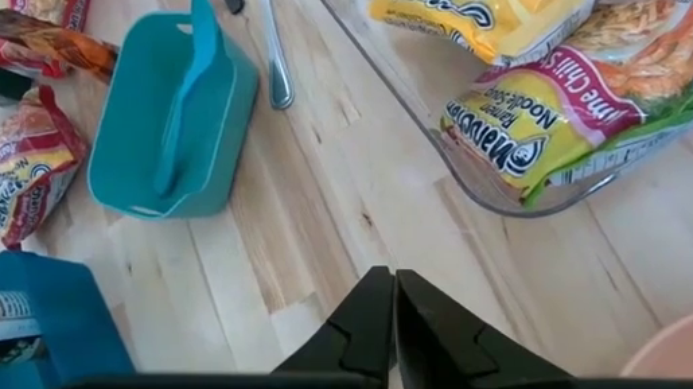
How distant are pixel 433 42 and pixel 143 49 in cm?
23.3

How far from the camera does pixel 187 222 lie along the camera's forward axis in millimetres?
376

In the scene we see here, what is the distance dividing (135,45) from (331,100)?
0.546ft

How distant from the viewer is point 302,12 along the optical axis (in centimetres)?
36.2

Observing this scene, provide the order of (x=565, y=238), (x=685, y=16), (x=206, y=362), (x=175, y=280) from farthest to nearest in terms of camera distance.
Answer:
(x=175, y=280) > (x=206, y=362) > (x=565, y=238) > (x=685, y=16)

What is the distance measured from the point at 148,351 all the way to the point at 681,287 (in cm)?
38.7

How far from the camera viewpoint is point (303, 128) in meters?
0.343

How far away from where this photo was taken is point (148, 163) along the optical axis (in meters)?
0.386

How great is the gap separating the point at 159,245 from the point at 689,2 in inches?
15.29

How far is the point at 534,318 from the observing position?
25.5 centimetres

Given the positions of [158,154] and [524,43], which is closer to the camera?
[524,43]

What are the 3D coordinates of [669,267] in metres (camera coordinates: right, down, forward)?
(0.177, 0.040, 0.232)

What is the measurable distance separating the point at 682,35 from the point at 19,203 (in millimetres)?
496

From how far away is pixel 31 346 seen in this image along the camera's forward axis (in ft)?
1.125

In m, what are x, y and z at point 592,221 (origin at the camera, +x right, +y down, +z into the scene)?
(0.144, 0.016, 0.251)

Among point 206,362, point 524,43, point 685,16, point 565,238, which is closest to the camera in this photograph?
point 685,16

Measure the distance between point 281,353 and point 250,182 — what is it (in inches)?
5.34

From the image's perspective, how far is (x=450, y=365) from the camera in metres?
0.062

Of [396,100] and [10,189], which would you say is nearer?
[396,100]

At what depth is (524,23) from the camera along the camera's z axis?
0.205m

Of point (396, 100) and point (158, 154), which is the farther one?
point (158, 154)

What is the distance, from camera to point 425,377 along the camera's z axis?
0.241 ft

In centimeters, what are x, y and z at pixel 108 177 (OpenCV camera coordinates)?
(-19.3, -1.4, 35.5)
